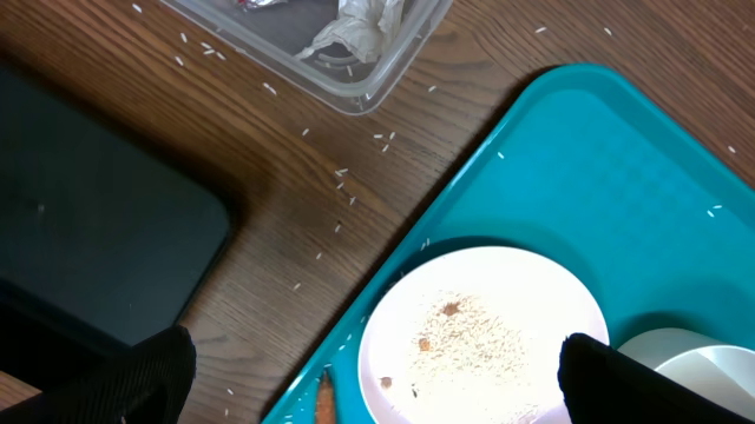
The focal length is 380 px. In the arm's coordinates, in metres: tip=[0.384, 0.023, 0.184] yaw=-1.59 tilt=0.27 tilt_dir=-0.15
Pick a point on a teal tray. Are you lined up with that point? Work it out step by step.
Teal tray: at (606, 193)
Going straight down, the gripper lands at: (367, 211)
Offset right in the picture ≈ 0.175 m
Offset up in the picture ≈ 0.015 m
Picture right, in the arm's axes = (cos(yaw), sin(yaw)) = (cos(-1.59), sin(-1.59)) = (-0.019, -1.000)
Picture up, in the arm's axes = (-sin(yaw), cos(yaw)) = (1.000, -0.019)
Move = offset right × picture right + offset up × picture up = 0.175 × (-0.019, -1.000) + 0.015 × (1.000, -0.019) = (0.012, -0.175) m
Target = tip + move = (0.384, 0.023) + (0.012, -0.175) = (0.396, -0.152) m
Length of the move = √(0.012² + (-0.175)²) = 0.175 m
Lined up (within 0.02 m)? 0.175 ≥ 0.02, so no
